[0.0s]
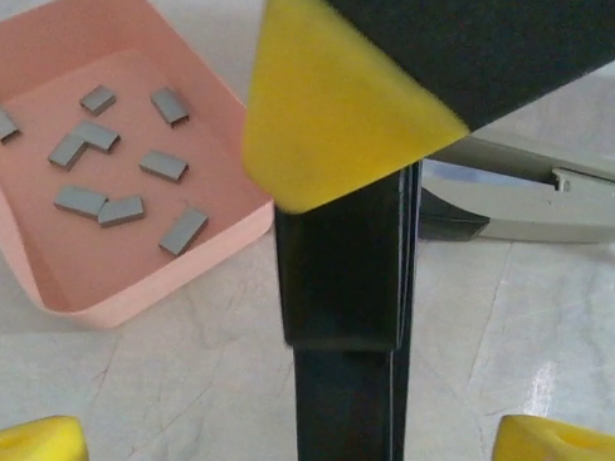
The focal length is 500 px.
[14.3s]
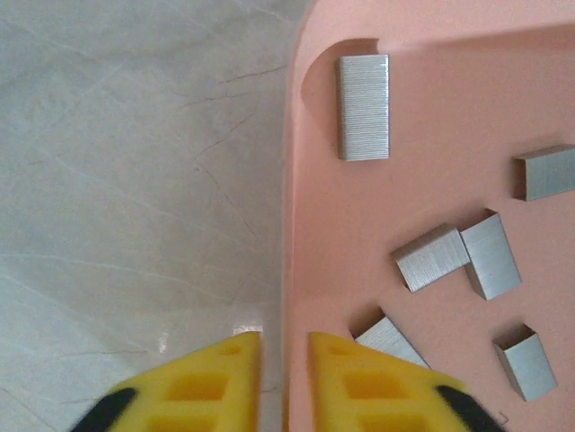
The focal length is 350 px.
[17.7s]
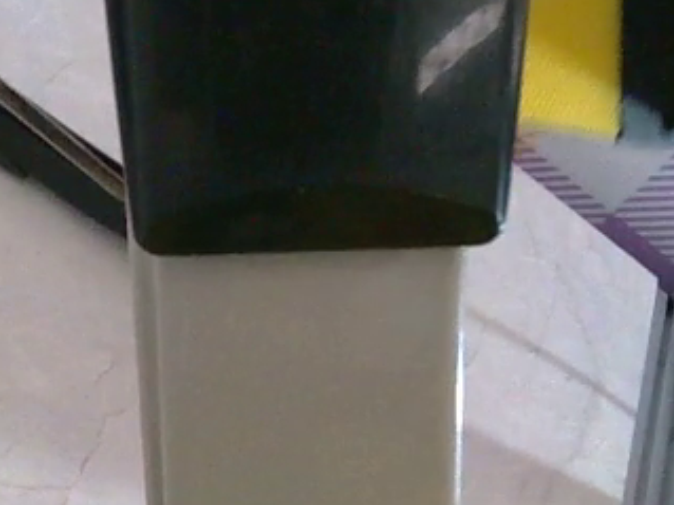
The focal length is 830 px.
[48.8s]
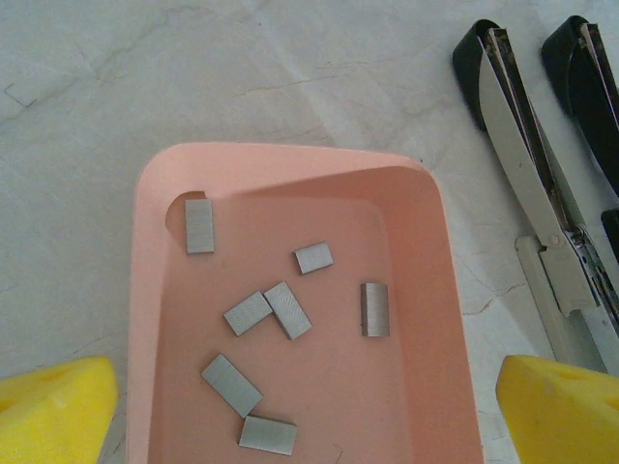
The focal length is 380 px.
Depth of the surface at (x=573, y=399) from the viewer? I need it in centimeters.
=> 6.9cm.
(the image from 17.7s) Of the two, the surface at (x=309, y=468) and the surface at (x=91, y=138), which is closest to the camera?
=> The surface at (x=309, y=468).
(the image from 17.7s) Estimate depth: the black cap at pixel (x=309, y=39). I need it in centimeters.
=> 5.9cm.
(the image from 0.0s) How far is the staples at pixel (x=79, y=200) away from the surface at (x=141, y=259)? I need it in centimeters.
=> 4.9cm.
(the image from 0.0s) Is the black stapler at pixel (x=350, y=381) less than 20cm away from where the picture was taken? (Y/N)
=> Y.
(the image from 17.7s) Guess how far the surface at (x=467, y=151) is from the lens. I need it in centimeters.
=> 6.2cm.
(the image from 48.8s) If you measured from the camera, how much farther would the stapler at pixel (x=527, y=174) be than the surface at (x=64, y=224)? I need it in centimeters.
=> 5.2cm.
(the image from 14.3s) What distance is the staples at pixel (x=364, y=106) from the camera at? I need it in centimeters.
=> 9.3cm.
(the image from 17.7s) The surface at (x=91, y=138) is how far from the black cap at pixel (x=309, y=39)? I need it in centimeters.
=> 39.1cm.
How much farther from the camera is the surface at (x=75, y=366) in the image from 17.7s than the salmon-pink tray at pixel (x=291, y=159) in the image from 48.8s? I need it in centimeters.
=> 16.9cm.
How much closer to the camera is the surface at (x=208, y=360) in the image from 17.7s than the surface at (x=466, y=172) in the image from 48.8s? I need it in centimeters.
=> 17.4cm.
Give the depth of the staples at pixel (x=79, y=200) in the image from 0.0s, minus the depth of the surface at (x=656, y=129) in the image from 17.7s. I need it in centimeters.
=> 11.4cm.
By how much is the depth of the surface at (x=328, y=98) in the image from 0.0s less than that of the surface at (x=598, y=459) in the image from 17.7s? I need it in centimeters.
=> 39.7cm.
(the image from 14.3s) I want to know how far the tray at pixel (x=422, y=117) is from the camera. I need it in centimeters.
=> 9.6cm.
